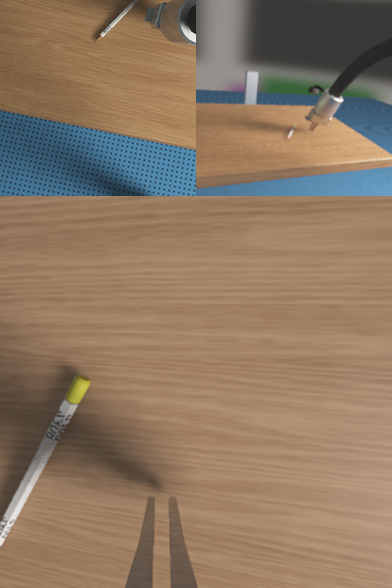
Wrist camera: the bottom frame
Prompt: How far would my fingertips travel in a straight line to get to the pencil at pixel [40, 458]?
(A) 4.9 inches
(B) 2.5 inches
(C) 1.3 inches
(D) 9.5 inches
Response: (B) 2.5 inches

